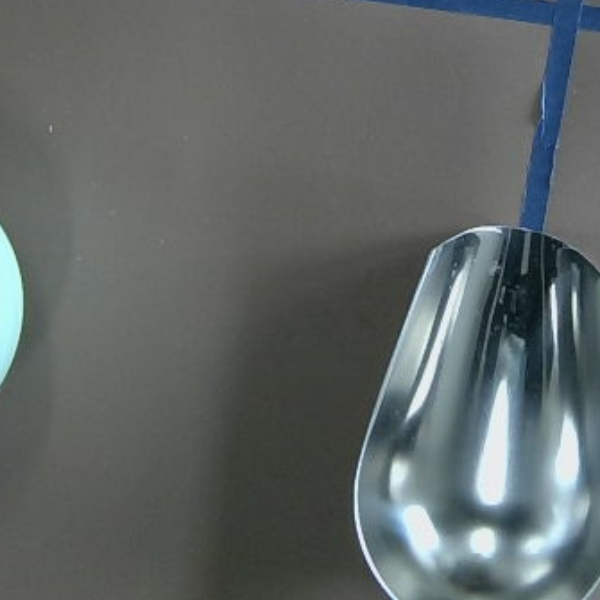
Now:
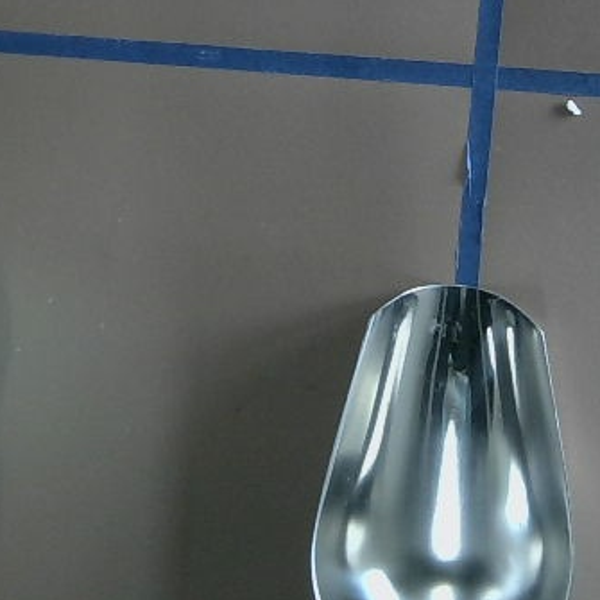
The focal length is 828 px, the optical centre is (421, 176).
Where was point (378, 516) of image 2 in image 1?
[424, 455]
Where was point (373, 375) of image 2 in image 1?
[428, 312]
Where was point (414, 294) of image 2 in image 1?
[476, 234]
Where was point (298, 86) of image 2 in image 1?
[373, 13]
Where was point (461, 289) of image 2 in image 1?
[525, 232]
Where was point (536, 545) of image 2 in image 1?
[583, 498]
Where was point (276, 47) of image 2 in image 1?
out of view
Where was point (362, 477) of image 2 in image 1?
[411, 414]
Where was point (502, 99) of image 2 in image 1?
[583, 39]
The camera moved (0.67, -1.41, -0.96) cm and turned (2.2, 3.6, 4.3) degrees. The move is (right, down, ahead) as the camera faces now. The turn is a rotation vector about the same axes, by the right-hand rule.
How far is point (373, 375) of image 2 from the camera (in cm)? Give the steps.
In image 1: (428, 312)
Lens distortion: small
Corrected for the turn = (428, 312) rotated by (-2.2, -3.6, -4.3) degrees = (387, 346)
Parallax in y = 346 - 375 = -29 px
Pixels from centre = 346 - 176 = 170 px
Depth = (focal length · move down - pixels from centre · move ahead) / parallax = (828 · (-1.41) - 170 · (-0.96)) / (-29) = (-1167.48 - (-163.2)) / (-29) = -1004.28 / (-29) = 34.6 cm
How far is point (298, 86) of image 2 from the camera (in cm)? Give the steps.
In image 1: (373, 13)
Lens distortion: small
Corrected for the turn = (373, 13) rotated by (-2.2, -3.6, -4.3) degrees = (310, 51)
Parallax in y = 51 - 86 = -35 px
Pixels from centre = 51 - 176 = -125 px
Depth = (focal length · move down - pixels from centre · move ahead) / parallax = (828 · (-1.41) - (-125) · (-0.96)) / (-35) = (-1167.48 - 120) / (-35) = -1287.48 / (-35) = 36.8 cm
